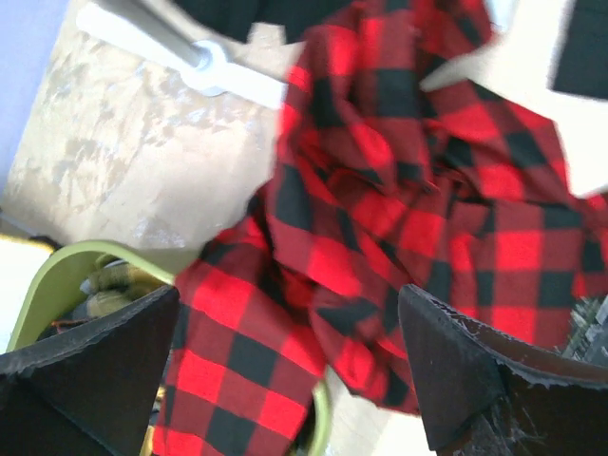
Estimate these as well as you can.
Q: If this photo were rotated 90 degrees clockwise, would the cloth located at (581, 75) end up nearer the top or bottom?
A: bottom
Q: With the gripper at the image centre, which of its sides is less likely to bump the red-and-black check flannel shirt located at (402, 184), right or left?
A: left
